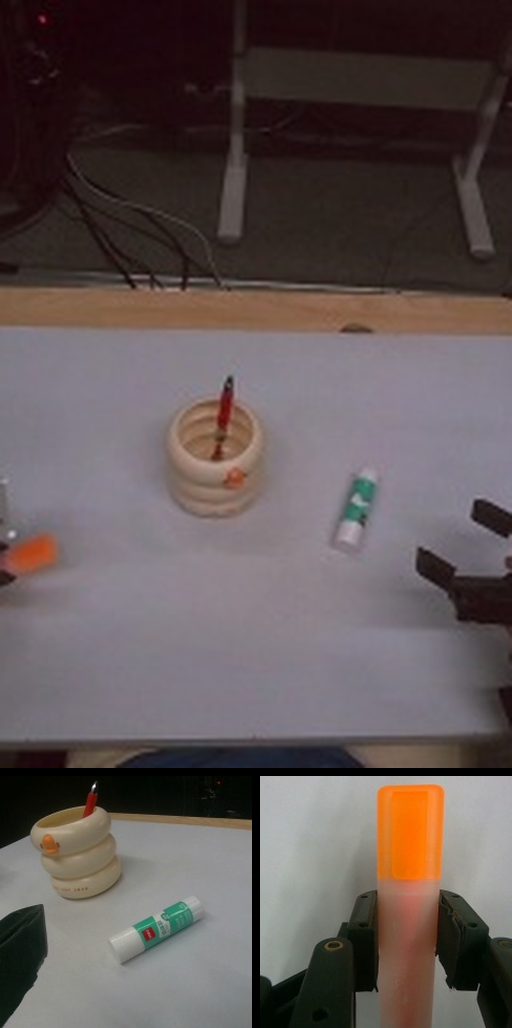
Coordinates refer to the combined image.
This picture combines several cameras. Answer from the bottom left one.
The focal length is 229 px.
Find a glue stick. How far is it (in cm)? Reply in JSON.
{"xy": [155, 928], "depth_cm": 20.8}
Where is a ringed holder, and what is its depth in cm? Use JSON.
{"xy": [79, 859], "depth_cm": 27.0}
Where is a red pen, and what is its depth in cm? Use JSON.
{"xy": [89, 802], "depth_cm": 29.4}
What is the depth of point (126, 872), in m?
0.345
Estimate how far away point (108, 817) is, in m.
0.283
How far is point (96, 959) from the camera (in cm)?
22.1
